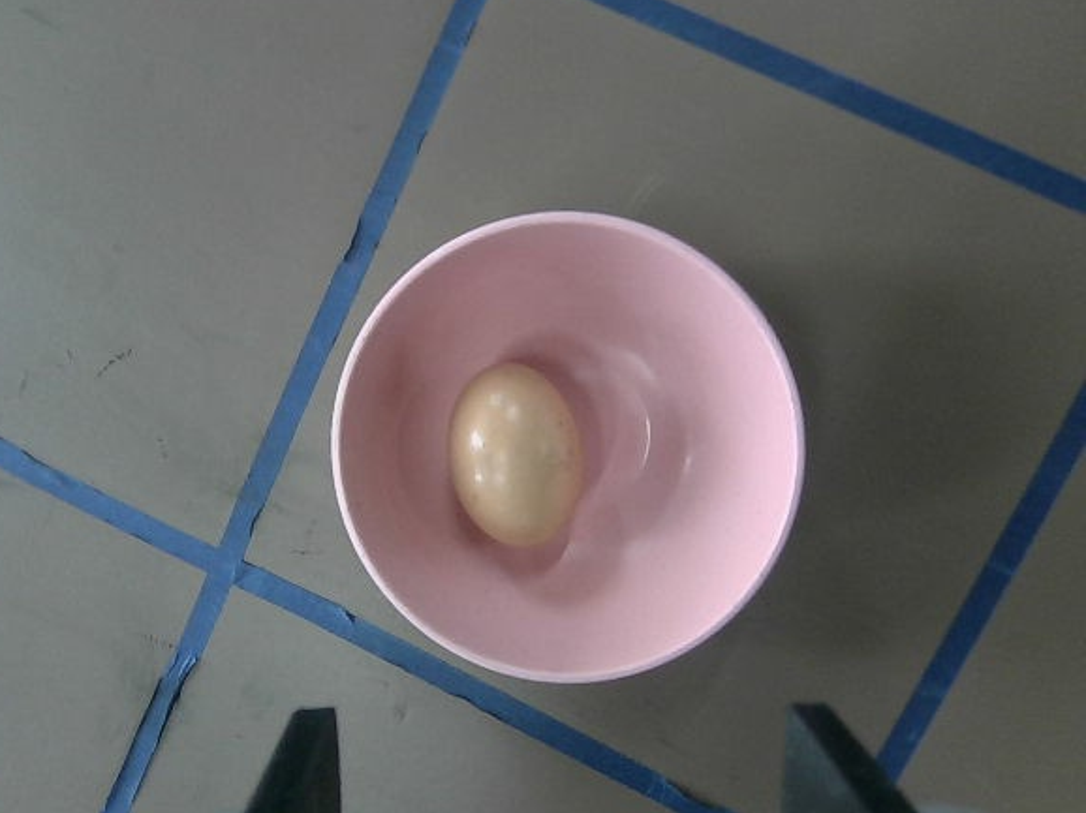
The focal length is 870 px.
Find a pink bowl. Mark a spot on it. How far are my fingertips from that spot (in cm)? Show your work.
Where the fingertips would meet: at (557, 739), depth ~ 16.0 cm
Pink bowl: at (666, 363), depth ~ 28.3 cm
Ahead = object depth - fingertip depth = 28.3 - 16.0 = 12.3 cm
Right of the fingertips ~ 4.5 cm
Down from the fingertips ~ -7.8 cm
Straight-line distance = sqrt(ahead**2 + right**2 + down**2) = sqrt(12.3**2 + 4.5**2 + (-7.8)**2) = 15.2 cm
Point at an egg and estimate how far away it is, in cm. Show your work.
Position in the image: (515, 460)
Edge pixels: (503, 363), (526, 545)
Size in the image = sqrt((526 - 503)**2 + (545 - 363)**2) = 183 px
Physical size ~ 5.9 cm
Distance from the camera = focal length * physical size / size in the image = 870 * 5.9 / 183 = 28.0 cm
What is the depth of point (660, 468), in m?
0.291
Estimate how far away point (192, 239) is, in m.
0.315
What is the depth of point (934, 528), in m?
0.287
